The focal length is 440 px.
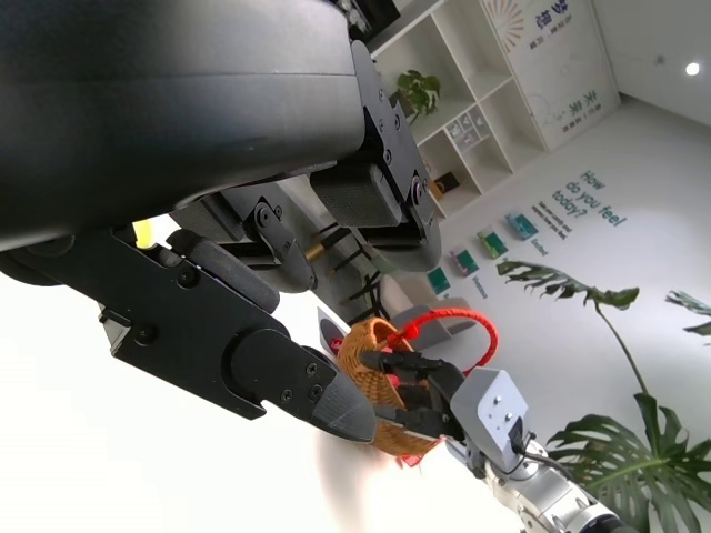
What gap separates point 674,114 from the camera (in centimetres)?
334.0

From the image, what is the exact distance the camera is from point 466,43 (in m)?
3.54

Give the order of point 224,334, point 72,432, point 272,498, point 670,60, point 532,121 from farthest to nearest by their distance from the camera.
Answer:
point 532,121, point 670,60, point 272,498, point 72,432, point 224,334

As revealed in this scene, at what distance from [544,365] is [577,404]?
31.6cm

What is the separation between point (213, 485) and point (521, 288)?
3207 millimetres

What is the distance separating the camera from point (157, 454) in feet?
1.01

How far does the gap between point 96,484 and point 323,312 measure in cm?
47.5

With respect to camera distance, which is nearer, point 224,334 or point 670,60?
point 224,334

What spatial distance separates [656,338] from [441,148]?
2357 millimetres

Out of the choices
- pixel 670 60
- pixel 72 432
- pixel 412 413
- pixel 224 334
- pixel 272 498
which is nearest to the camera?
pixel 224 334

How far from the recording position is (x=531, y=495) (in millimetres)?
380

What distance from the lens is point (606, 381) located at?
2558 millimetres

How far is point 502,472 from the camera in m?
0.39

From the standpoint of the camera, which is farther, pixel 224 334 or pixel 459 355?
pixel 459 355

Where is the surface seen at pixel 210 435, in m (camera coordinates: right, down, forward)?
(-0.125, 0.140, 0.363)

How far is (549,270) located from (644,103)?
2.57 metres

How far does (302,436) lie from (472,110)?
3.79m

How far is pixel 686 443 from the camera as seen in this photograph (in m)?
1.33

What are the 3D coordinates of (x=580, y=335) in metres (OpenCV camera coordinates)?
(1.401, 0.444, 2.803)

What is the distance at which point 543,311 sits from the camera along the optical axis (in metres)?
3.05

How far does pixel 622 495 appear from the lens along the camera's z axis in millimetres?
1259

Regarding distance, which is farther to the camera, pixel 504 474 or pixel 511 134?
pixel 511 134

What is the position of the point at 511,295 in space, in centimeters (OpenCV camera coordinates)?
(111.9, 21.9, 328.2)
